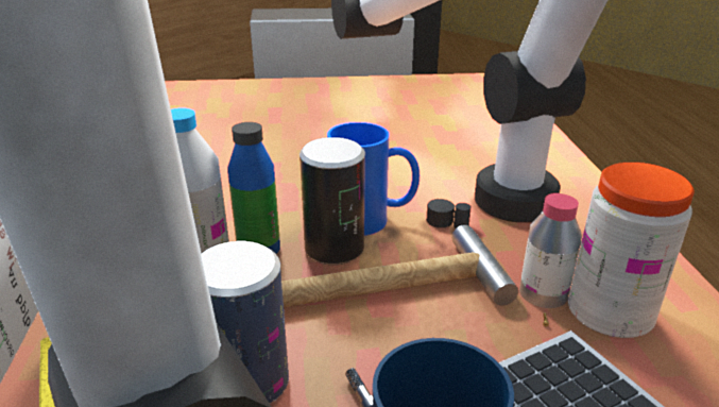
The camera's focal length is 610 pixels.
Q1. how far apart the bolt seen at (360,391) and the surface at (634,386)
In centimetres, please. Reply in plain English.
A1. 22.2cm or so.

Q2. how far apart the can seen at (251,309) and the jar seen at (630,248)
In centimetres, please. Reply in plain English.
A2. 31.3cm or so.

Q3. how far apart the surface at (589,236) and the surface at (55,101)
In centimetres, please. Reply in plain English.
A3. 44.5cm or so.

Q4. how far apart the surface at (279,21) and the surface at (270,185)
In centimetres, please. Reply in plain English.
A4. 111.1cm or so.

